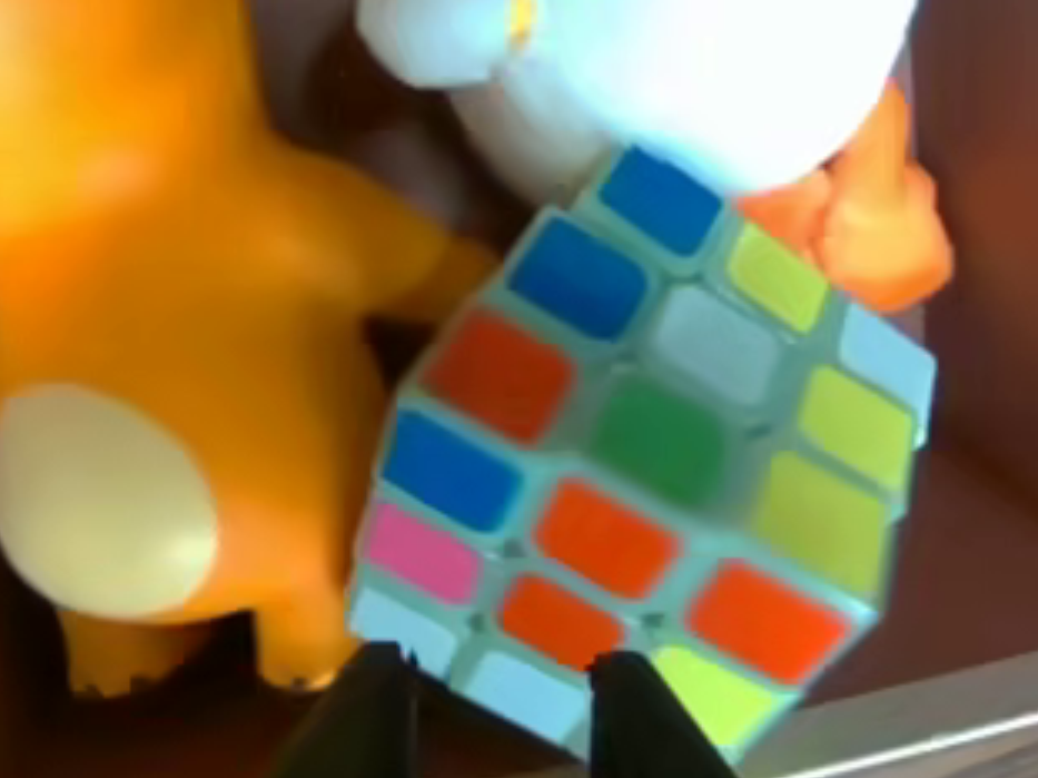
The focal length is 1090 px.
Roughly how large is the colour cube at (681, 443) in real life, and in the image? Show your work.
Real span ≈ 7.4 cm
Opposite edges: (488, 707), (810, 268)
Apparent span = √((810 - 488)² + (707 - 268)²) = 544 px
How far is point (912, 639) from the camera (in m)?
0.18
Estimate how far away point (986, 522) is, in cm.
20.3
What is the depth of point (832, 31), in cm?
14.5
